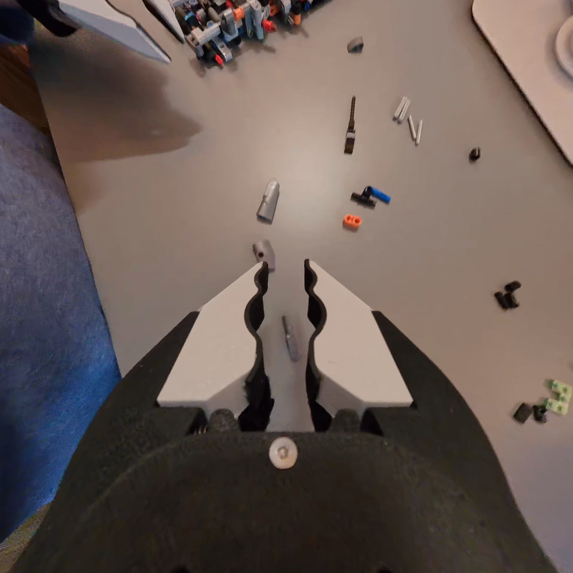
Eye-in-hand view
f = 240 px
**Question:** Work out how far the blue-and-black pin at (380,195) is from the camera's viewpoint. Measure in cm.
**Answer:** 22.2 centimeters

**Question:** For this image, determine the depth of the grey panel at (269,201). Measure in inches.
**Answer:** 8.7 inches

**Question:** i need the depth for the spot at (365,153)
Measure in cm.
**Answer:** 23.3 centimeters

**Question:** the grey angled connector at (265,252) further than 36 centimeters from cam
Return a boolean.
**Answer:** false

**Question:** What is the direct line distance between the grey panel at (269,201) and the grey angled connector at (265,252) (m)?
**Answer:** 0.048 meters

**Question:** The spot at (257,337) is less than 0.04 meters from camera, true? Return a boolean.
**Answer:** false

